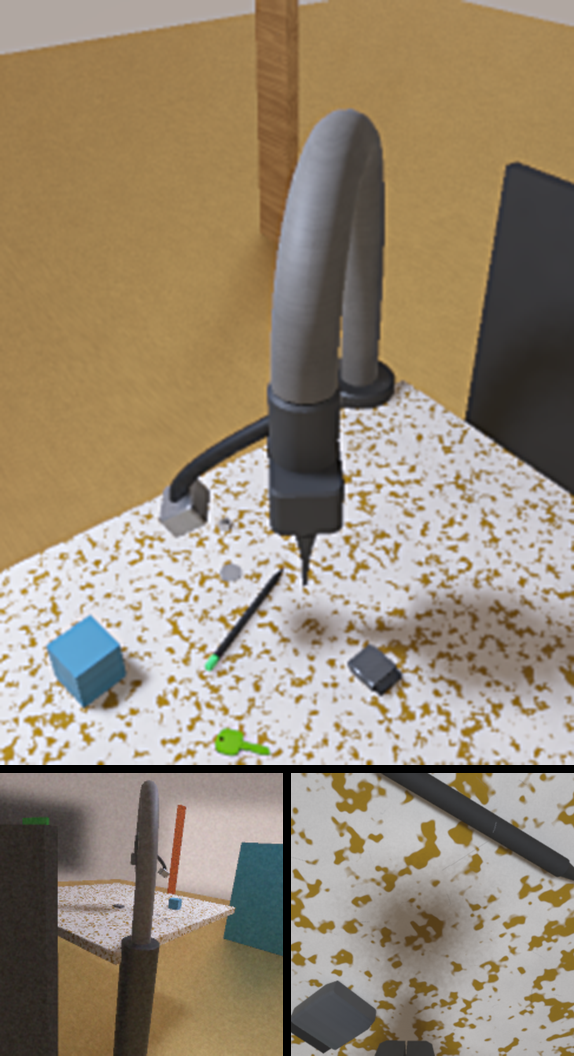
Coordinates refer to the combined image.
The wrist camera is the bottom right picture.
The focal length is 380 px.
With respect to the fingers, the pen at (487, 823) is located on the right.
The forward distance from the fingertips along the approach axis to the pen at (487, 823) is 6.0 centimeters.
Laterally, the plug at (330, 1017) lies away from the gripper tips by 4.2 centimeters left.
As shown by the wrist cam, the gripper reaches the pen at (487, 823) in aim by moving up.
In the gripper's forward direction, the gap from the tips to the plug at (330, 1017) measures 5.7 centimeters.
